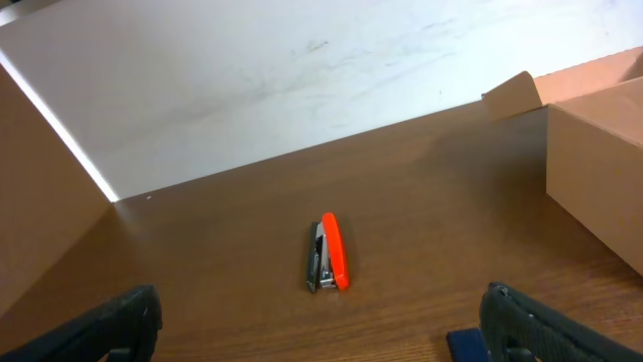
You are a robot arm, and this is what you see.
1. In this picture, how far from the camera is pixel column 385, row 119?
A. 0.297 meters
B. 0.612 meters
B. 0.612 meters
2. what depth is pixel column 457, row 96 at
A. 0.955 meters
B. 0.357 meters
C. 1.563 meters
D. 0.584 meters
D. 0.584 meters
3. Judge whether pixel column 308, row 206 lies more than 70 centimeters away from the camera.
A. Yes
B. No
B. No
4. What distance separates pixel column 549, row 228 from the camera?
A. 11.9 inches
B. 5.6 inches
A. 11.9 inches
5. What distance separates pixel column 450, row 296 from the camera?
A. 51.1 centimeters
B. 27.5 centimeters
B. 27.5 centimeters
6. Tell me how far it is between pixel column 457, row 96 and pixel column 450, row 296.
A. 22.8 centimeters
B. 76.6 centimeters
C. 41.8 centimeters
C. 41.8 centimeters
